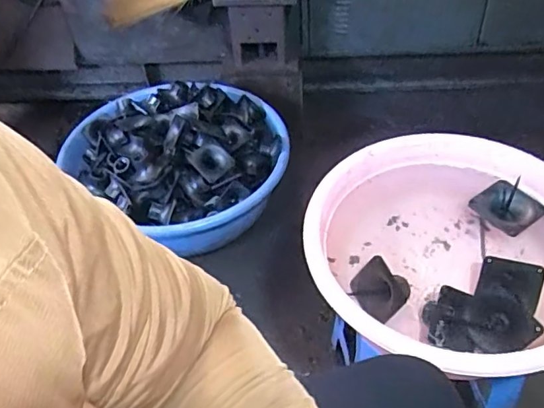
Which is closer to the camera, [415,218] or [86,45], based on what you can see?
[415,218]

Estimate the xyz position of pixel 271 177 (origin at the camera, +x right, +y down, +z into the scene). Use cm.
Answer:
(-0.1, -7.2, 142.0)

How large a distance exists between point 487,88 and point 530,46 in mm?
202

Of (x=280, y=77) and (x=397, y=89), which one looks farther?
(x=397, y=89)

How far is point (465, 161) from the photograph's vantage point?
0.899m

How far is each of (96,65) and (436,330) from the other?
5.383 feet

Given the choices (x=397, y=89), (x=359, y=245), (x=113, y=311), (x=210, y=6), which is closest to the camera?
(x=113, y=311)

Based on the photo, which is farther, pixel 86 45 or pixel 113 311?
pixel 86 45

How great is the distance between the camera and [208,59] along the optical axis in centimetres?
179.5

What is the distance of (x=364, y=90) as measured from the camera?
199.9cm

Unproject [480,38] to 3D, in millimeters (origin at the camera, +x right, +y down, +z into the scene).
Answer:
(732, -579, 1818)

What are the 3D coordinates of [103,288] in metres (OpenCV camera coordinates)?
(-0.069, 0.035, 0.219)

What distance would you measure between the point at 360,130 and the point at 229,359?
1460mm

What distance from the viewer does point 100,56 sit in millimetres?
1938

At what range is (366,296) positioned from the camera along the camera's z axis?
0.776 meters

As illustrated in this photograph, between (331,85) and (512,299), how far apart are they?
1.397 metres

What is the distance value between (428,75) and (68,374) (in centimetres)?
195.7

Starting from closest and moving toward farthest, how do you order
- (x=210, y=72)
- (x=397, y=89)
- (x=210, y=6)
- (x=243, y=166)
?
(x=243, y=166), (x=210, y=6), (x=210, y=72), (x=397, y=89)

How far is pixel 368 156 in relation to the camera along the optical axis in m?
0.889

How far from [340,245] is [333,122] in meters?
0.914

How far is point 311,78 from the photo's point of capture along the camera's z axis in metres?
2.004

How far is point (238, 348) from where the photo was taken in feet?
0.998

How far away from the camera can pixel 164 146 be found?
4.596 feet
